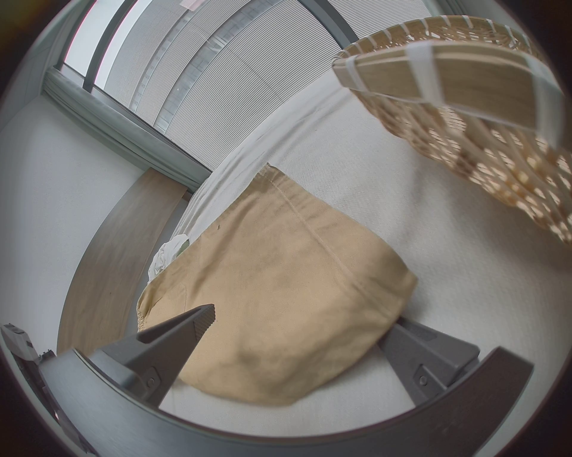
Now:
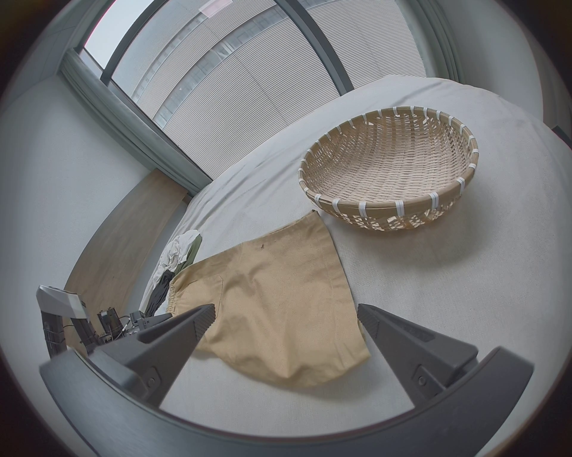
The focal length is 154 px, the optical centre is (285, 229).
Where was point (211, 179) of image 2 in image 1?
[211, 172]
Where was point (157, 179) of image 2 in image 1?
[152, 179]
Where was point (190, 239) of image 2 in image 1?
[176, 247]
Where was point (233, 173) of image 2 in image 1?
[230, 160]
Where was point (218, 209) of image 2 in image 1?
[208, 204]
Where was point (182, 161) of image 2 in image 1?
[176, 155]
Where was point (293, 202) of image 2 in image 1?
[316, 172]
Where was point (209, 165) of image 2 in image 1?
[210, 158]
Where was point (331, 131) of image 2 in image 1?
[374, 34]
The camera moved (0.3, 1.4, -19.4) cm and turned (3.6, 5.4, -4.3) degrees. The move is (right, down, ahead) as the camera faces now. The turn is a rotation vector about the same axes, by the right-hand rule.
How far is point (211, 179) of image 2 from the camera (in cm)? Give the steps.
Same point in image 1: (211, 172)
Lens distortion: too large to triangulate
Depth ≈ 133.0 cm
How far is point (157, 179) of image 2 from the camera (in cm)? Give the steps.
Same point in image 1: (152, 179)
Lens distortion: too large to triangulate
Depth ≈ 108.9 cm
